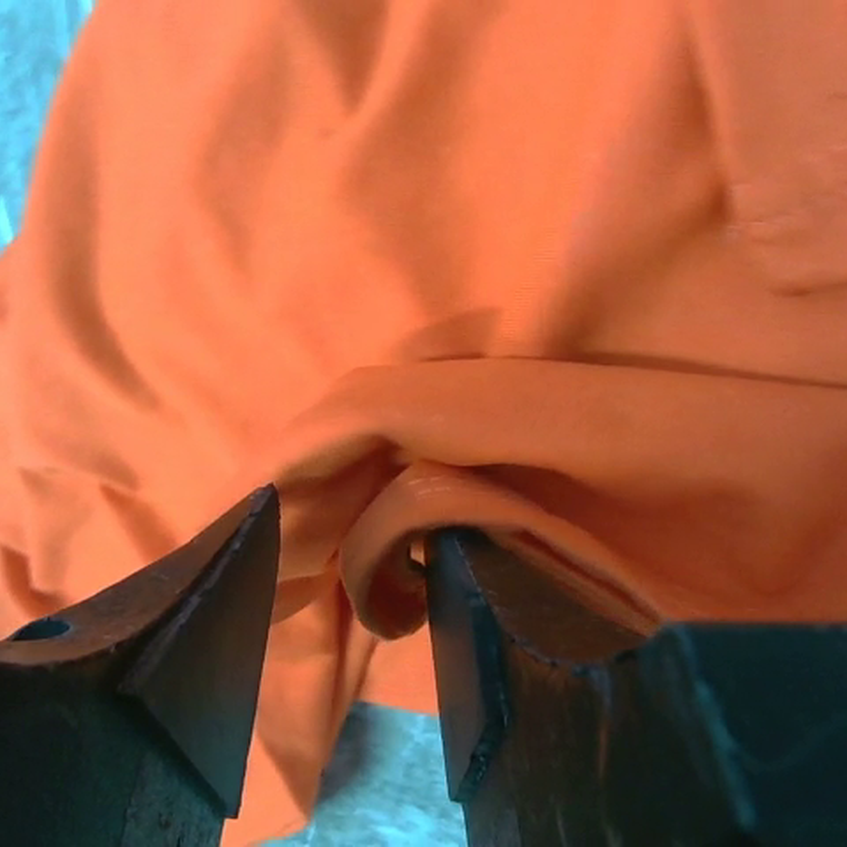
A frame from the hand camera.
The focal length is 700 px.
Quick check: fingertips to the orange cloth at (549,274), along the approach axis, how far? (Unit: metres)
Around 0.023 metres to go.
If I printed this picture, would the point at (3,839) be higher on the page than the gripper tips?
No.
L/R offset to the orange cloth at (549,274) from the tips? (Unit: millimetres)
Approximately 38 millimetres to the right.
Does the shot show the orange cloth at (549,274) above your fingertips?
Yes.
